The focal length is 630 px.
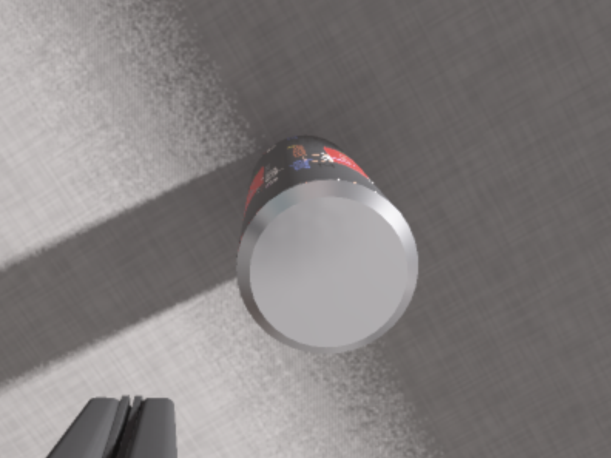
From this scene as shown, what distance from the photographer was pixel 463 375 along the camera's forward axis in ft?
1.114

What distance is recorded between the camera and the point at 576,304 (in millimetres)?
333

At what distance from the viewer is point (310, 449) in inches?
13.60

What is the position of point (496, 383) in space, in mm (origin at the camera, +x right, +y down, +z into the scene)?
(101, 82, 341)

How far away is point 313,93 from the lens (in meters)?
0.299

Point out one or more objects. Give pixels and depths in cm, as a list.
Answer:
- can (321, 250): 17.8 cm

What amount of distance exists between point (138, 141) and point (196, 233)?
54 millimetres

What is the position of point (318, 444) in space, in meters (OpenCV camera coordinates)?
(0.007, 0.117, 0.345)

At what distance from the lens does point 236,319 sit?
1.066ft

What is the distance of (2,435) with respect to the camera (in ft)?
1.096

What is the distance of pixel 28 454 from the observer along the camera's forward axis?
13.28 inches

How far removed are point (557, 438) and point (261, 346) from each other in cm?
16.9

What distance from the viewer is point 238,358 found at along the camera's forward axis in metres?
0.330
